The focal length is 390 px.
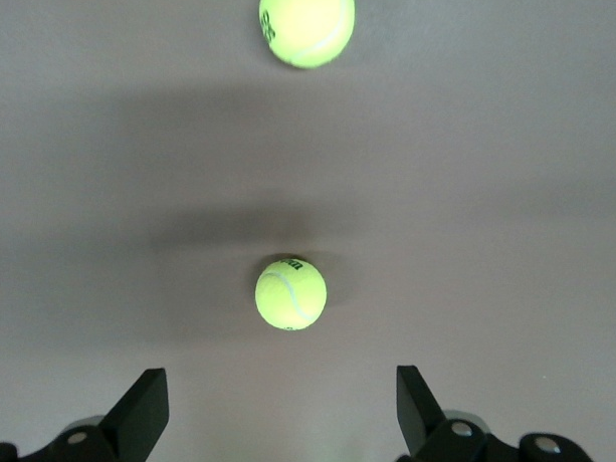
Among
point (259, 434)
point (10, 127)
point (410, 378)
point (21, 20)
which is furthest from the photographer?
point (259, 434)

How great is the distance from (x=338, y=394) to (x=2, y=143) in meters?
0.424

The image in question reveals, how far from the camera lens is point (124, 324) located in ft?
1.365

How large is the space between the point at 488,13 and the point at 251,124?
208 millimetres

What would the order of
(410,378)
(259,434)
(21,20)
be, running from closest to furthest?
(410,378), (21,20), (259,434)

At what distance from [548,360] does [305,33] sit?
0.431 m

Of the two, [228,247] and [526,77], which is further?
[228,247]

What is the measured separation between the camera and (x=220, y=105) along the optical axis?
32.8cm

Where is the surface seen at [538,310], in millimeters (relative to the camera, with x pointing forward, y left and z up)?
(411, -245, -85)

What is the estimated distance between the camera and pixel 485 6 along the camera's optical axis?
0.982 feet

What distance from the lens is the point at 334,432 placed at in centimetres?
48.2

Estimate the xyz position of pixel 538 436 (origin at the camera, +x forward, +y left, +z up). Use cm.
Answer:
(9.9, -5.9, -5.3)

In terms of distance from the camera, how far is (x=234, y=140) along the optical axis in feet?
1.115

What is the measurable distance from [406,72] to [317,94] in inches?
2.97

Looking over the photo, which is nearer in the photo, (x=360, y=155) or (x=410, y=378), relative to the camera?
(x=410, y=378)

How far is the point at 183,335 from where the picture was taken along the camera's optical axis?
422mm

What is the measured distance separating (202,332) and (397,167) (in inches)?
10.52

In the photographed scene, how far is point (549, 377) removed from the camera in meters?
0.448

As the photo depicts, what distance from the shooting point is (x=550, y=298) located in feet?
1.331

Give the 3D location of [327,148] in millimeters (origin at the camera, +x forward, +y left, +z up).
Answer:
(343, -17, 73)

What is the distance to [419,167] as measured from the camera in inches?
13.76

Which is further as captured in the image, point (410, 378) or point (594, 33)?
point (594, 33)

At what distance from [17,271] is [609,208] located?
584mm
